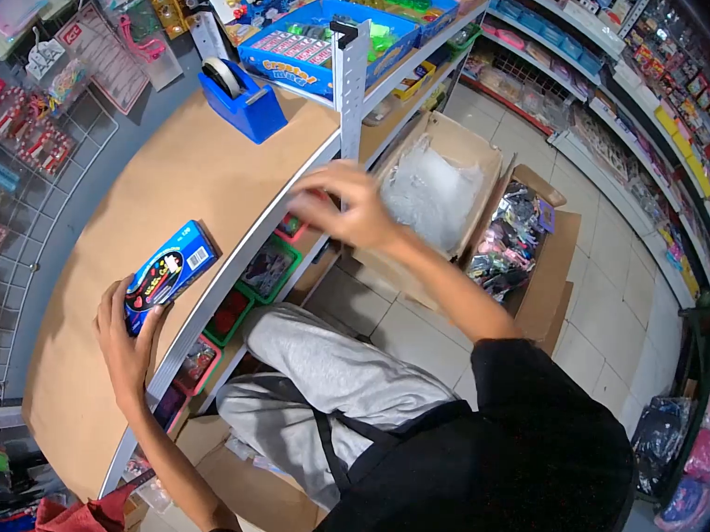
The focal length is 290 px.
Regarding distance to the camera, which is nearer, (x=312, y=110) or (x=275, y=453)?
(x=312, y=110)

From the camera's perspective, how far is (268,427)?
1.662 feet

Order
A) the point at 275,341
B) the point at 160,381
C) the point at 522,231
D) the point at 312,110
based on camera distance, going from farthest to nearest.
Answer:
the point at 522,231, the point at 275,341, the point at 312,110, the point at 160,381

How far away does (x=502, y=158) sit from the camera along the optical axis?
0.625 meters

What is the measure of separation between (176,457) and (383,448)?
316 millimetres

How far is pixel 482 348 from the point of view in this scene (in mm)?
332

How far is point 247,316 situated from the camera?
1.800 ft

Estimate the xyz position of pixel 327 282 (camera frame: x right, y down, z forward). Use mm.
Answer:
(-104, 63, 1100)

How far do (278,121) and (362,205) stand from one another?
0.197 m

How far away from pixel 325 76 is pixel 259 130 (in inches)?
4.84

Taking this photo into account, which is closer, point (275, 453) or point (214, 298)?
point (214, 298)

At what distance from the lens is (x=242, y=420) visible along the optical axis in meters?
0.528

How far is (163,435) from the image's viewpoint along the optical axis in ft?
0.872

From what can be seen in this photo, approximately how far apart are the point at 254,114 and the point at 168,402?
1.928 feet

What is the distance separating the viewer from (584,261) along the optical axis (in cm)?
117.1

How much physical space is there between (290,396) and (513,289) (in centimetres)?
62.8

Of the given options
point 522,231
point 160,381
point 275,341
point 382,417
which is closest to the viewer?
point 160,381

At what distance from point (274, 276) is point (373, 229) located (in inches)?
13.33

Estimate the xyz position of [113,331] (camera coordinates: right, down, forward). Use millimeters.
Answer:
(-294, 77, 251)

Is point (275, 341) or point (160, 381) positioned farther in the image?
point (275, 341)

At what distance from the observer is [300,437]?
1.557 feet

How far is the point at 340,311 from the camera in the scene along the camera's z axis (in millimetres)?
1090

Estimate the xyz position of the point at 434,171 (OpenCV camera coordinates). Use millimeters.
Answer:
(212, -253, 718)
